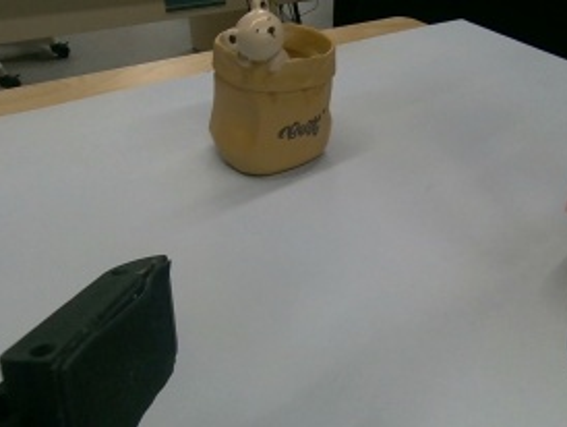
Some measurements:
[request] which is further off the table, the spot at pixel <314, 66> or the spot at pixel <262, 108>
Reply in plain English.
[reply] The one that's higher is the spot at pixel <314, 66>.
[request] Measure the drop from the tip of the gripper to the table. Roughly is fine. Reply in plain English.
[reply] The tool tip's height over the table is 95mm.
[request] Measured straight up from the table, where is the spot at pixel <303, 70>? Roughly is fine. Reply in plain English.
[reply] Relative to the table, the height of the spot at pixel <303, 70> is 71mm.
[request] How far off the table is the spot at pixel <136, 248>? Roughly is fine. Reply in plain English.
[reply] Measured up from the table, the spot at pixel <136, 248> is at 0mm.
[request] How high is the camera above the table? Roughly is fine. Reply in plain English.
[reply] The lens's height over the table is 177mm.
